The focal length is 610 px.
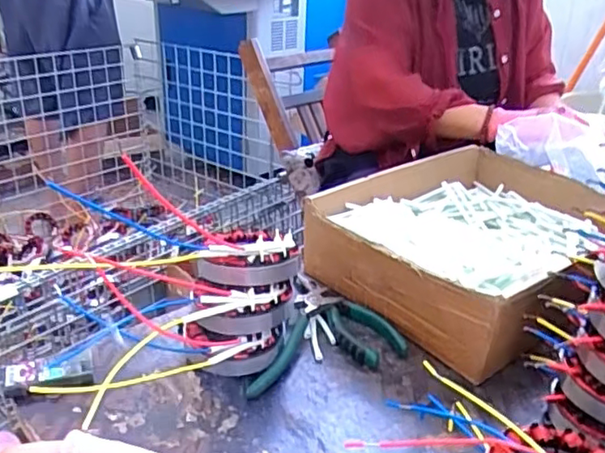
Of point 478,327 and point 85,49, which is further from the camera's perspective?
point 85,49

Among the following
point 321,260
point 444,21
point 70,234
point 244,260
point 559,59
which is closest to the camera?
point 244,260

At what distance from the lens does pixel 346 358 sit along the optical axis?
0.539m

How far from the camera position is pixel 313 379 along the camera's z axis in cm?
51.7

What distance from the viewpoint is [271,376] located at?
1.678 ft

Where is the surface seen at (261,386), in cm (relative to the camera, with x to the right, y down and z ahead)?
(-3.4, 13.2, 50.2)

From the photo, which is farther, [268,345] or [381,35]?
[381,35]

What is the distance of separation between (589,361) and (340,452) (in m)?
0.192

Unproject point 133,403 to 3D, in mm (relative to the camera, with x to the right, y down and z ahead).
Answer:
(-134, 141, 483)

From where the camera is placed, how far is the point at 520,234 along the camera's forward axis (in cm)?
73.8

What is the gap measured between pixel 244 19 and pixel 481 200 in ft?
4.827

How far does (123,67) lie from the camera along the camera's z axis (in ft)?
5.549

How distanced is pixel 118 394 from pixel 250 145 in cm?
109.5

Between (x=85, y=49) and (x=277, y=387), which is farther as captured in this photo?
(x=85, y=49)

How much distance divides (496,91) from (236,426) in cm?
83.7

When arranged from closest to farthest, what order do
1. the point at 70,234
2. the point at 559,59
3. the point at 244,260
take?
the point at 244,260
the point at 70,234
the point at 559,59

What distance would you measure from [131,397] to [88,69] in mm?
1348

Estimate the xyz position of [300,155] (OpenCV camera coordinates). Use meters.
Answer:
(-0.003, -0.140, 1.197)

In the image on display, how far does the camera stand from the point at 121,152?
1821 millimetres

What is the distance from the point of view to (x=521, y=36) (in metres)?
1.054

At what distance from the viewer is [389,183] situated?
0.702 meters

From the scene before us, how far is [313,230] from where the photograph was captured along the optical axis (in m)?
0.616

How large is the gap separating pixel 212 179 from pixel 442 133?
3.058 ft
